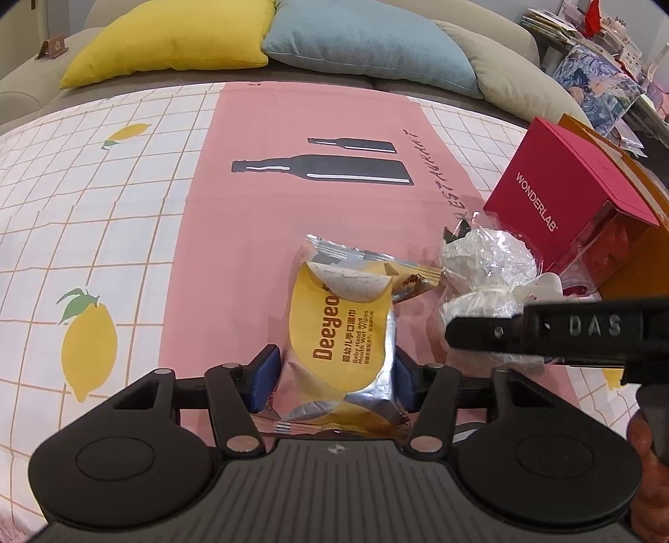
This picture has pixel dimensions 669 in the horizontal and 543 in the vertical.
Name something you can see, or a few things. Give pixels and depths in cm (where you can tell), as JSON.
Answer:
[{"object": "red WONDERLAB box", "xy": [560, 192], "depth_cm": 19.1}, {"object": "orange box", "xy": [647, 237]}]

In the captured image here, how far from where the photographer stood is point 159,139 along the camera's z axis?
280 mm

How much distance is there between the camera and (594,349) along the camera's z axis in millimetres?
84

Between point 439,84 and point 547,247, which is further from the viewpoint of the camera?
point 439,84

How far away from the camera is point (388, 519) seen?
0.040 m

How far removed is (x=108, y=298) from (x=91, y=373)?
0.176 ft

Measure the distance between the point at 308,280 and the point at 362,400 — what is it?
0.060 m

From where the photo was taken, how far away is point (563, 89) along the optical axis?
56.7 cm

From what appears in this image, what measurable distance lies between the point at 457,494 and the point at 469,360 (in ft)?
0.362

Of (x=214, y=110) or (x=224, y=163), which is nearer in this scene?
(x=224, y=163)

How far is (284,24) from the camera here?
1.304 feet

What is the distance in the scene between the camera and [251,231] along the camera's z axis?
224 millimetres

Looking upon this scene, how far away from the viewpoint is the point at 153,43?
0.344 m

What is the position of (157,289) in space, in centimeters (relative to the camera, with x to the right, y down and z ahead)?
(-11.9, 0.7, 18.2)

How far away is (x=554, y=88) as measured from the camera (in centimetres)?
52.5

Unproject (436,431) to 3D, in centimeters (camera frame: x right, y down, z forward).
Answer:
(2.3, 3.5, 6.2)

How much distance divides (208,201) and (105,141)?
20.2cm

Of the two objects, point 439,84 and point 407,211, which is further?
point 439,84
